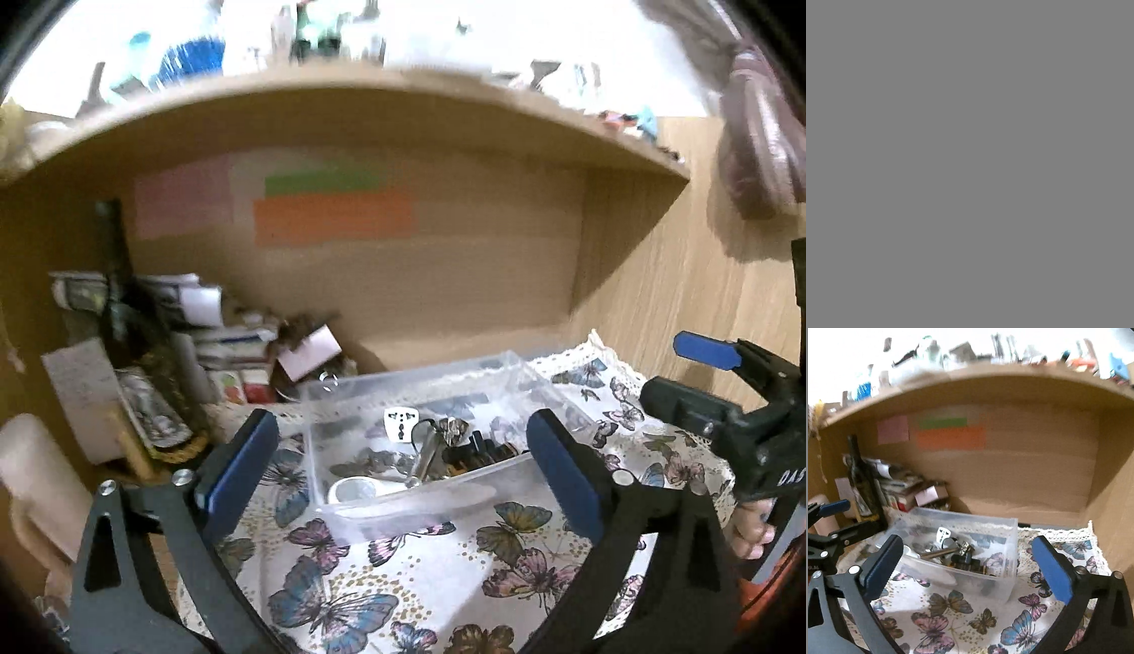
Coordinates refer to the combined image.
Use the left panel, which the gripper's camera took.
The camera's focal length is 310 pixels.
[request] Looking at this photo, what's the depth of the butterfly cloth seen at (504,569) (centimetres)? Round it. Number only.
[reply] 18
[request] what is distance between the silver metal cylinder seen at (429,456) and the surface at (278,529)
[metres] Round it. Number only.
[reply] 0.16
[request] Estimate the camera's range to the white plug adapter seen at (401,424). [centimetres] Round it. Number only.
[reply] 31
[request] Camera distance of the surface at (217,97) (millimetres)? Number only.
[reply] 120
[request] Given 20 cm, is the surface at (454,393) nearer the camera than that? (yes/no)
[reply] no
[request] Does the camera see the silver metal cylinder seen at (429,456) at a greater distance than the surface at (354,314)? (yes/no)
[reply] no
